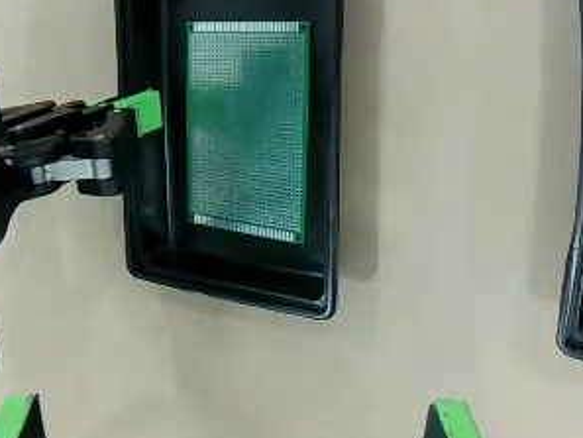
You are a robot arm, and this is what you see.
Input: Give me the depth of the point at x=26, y=260. Round it.
Output: Roughly 0.51 m.
Input: The point at x=226, y=24 or the point at x=114, y=148: which one is farther away from the camera?
Output: The point at x=226, y=24.
Input: Camera distance of the point at x=309, y=179? Round it.
Output: Roughly 0.37 m.
